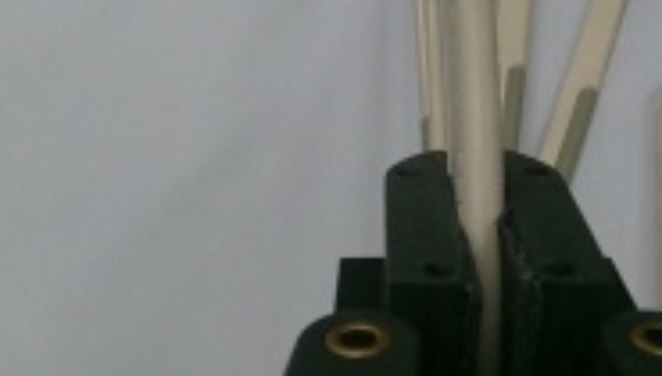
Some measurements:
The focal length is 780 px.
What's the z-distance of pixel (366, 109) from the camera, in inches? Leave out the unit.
10.9
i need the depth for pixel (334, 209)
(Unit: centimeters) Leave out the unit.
25.5
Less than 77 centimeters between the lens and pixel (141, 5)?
Yes.
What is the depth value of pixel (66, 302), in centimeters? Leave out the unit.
25.4
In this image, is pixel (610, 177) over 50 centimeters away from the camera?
No.
